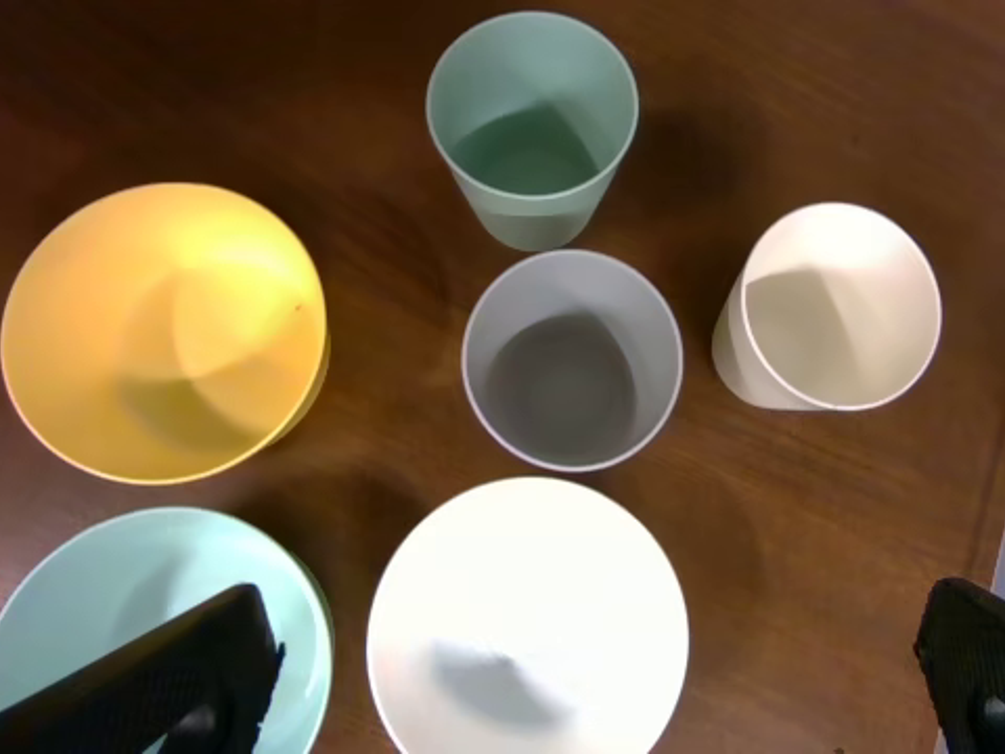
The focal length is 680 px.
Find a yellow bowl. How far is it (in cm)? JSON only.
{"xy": [164, 325], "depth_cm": 30.1}
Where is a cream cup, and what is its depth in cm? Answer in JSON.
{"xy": [834, 304], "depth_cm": 30.9}
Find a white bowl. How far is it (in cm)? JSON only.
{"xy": [530, 629], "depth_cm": 29.3}
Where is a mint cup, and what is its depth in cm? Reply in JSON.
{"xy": [532, 126], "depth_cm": 31.2}
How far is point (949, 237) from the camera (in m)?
0.347
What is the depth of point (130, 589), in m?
0.278
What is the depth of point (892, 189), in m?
0.350
